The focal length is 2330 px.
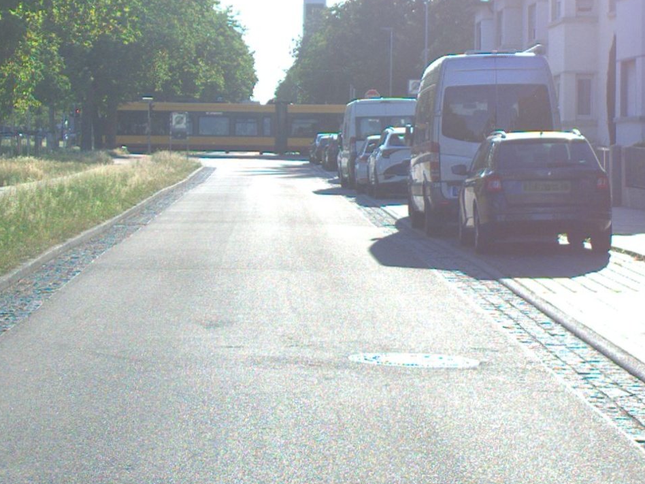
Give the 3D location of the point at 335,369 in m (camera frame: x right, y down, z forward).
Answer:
(0.08, 0.81, 14.85)

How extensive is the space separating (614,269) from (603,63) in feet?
142

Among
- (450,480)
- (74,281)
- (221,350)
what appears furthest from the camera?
(74,281)

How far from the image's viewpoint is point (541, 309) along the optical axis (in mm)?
21061

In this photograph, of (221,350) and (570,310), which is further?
(570,310)

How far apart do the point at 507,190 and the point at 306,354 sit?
40.7 ft

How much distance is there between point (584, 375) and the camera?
15.2 meters

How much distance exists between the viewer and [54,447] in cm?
1109

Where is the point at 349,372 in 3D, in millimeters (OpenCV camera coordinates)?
(170, 816, 14731)

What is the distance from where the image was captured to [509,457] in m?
11.2

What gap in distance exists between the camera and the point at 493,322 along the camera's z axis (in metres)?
19.4

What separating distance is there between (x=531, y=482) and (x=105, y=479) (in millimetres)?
1914

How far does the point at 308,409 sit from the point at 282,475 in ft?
8.03

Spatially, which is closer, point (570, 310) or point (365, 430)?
point (365, 430)

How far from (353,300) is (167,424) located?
358 inches

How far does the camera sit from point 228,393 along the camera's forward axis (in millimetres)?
13360

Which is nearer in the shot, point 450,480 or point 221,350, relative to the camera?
point 450,480

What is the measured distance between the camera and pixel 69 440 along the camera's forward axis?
11.4 meters

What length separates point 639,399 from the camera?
46.1ft

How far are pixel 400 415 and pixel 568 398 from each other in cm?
168

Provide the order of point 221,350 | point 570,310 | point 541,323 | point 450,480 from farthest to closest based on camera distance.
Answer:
1. point 570,310
2. point 541,323
3. point 221,350
4. point 450,480

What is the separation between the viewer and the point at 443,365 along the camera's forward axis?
15.3m

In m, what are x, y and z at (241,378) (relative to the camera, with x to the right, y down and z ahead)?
(-0.49, 0.83, 14.20)
